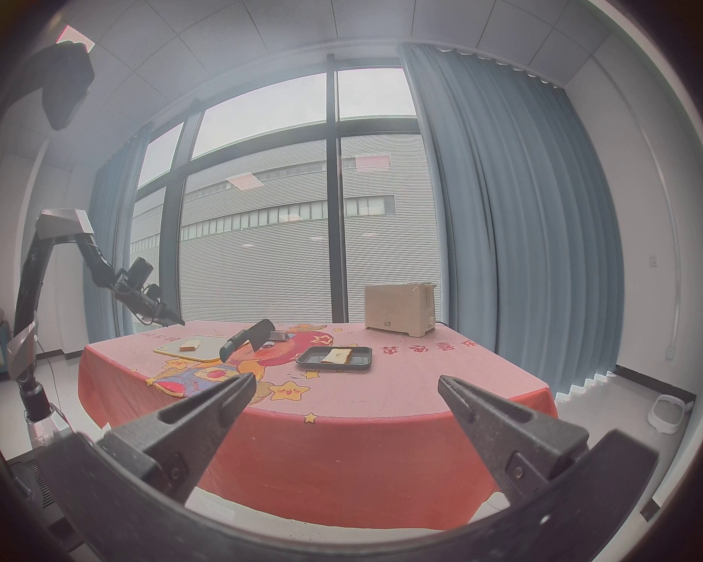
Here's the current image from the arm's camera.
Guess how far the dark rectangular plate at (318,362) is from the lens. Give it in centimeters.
39.4cm.

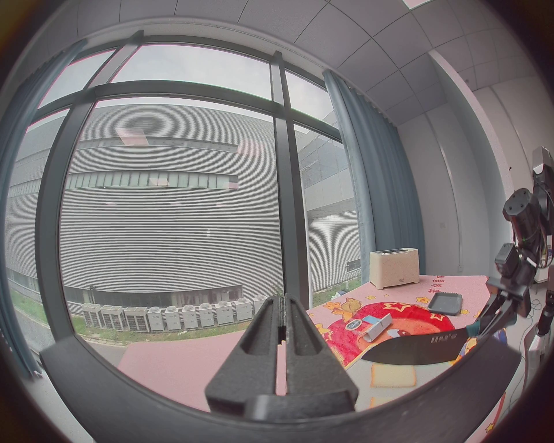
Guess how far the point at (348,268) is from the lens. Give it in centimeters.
110.8cm.

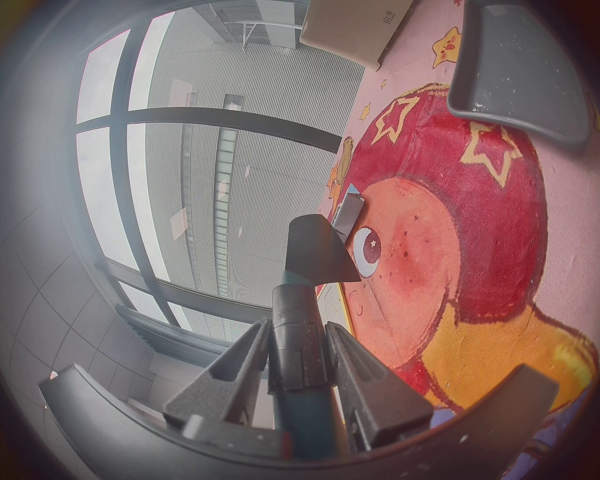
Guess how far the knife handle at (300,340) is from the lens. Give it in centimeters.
6.8cm.

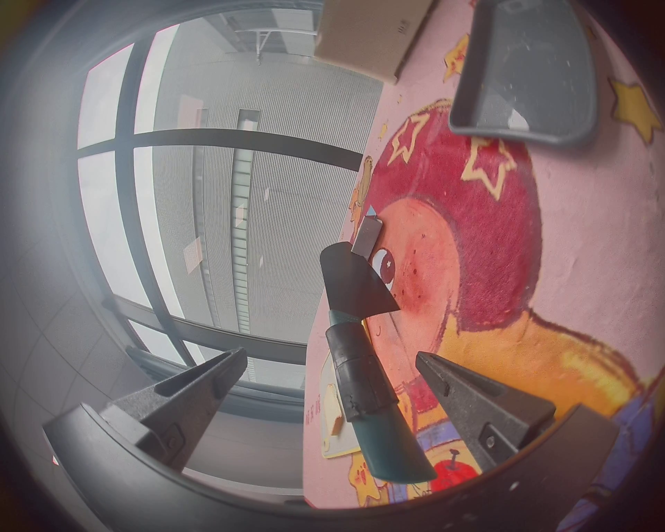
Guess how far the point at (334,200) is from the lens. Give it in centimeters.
81.9cm.

